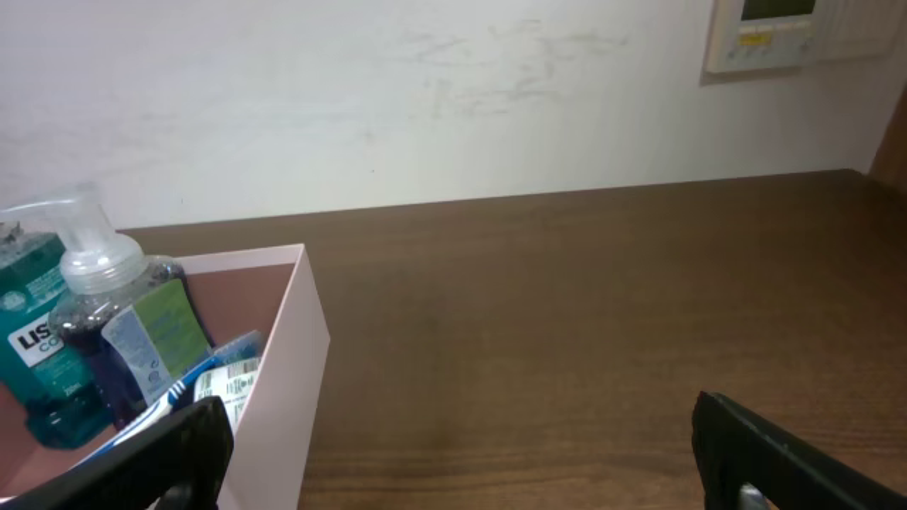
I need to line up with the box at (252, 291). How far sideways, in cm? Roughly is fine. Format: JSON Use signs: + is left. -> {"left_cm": 15}
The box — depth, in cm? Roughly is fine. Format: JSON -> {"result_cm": 35}
